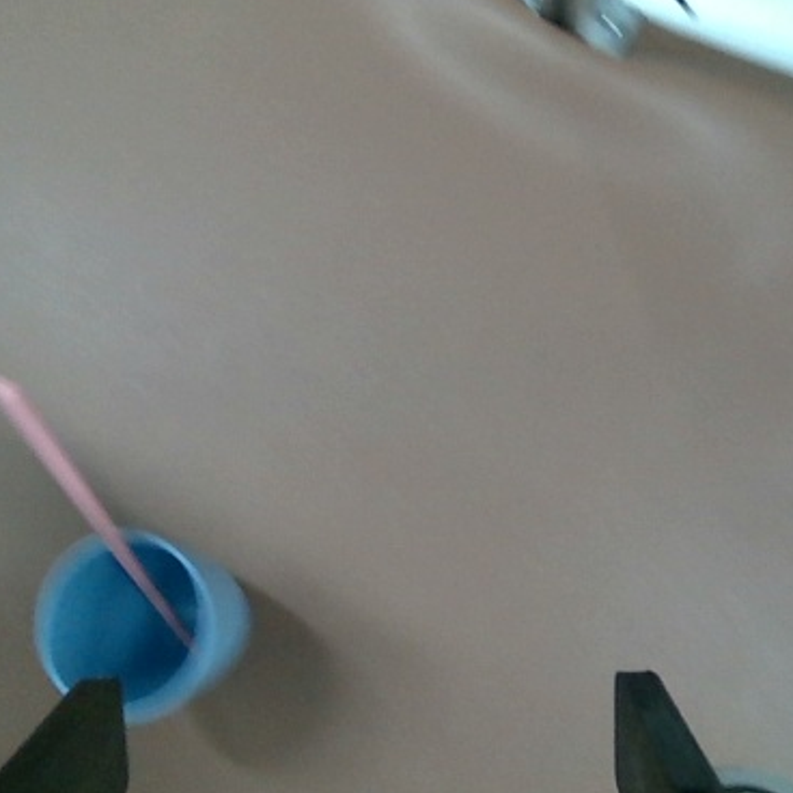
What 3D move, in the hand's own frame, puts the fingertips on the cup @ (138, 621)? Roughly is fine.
left: 5 in, down: 4 in and forward: 10 in
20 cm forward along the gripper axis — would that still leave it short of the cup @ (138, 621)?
yes
